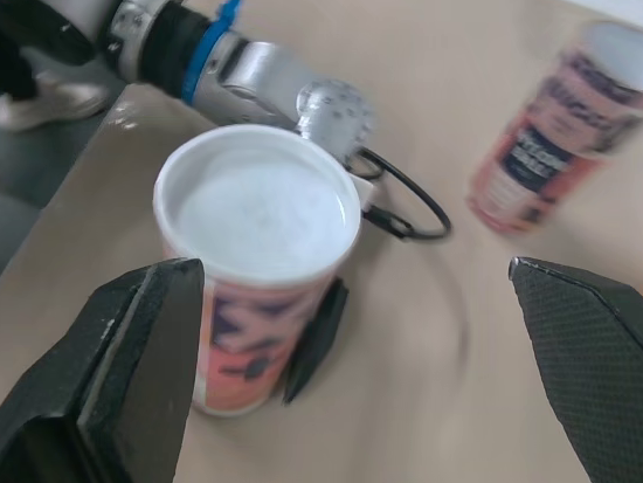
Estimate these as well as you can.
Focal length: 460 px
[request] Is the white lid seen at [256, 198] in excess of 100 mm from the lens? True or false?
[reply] True.
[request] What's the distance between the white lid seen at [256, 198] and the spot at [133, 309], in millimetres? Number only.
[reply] 94
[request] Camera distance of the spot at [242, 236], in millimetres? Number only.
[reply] 150
